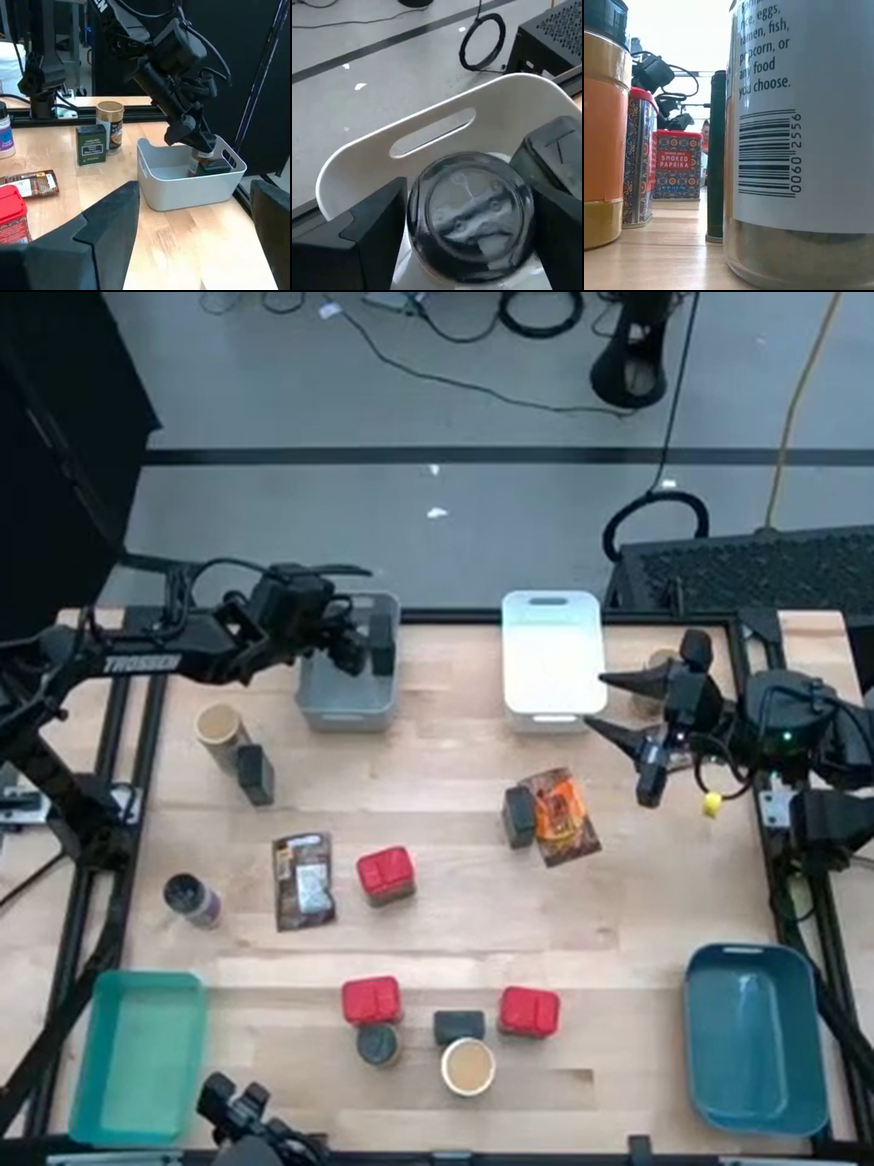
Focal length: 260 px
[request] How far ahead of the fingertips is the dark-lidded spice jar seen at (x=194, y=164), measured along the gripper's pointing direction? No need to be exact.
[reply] 38 cm.
